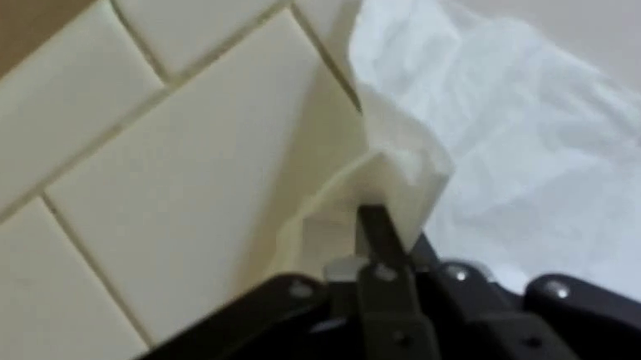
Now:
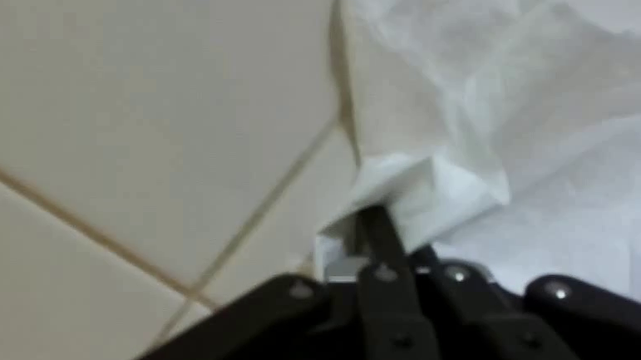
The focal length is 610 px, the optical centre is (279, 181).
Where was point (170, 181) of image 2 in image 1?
hidden
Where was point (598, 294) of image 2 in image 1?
on the gripper
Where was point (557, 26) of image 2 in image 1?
hidden
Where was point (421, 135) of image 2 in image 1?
hidden
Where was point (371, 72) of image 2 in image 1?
hidden
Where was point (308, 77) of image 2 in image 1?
hidden
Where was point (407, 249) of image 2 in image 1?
on the gripper
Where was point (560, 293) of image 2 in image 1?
on the gripper
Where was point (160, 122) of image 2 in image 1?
[234, 286]
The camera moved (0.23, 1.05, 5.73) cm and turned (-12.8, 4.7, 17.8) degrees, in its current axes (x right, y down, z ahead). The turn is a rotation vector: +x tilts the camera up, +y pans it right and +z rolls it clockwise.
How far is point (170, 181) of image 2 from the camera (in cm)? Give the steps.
Match in image 1: hidden, so can't triangulate
Depth: about 16.4 cm
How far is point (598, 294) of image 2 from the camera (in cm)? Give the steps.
Match in image 1: it moves with the camera, so can't triangulate
Depth: about 11.9 cm
